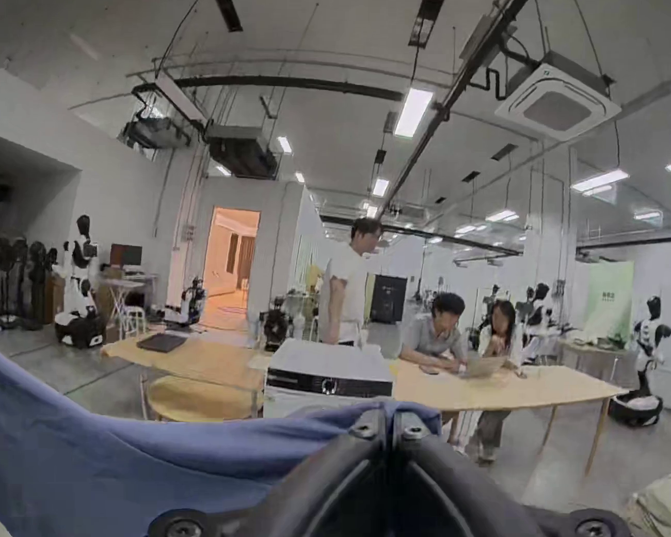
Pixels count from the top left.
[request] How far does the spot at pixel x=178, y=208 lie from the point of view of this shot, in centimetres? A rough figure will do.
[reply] 543 centimetres
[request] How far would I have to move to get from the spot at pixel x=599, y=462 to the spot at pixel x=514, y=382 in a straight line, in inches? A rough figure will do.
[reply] 54 inches
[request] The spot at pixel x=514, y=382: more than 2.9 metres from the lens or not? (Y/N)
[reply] N
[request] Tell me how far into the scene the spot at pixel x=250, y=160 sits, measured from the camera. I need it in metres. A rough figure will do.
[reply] 5.27 metres
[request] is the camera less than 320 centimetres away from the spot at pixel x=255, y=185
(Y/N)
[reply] N
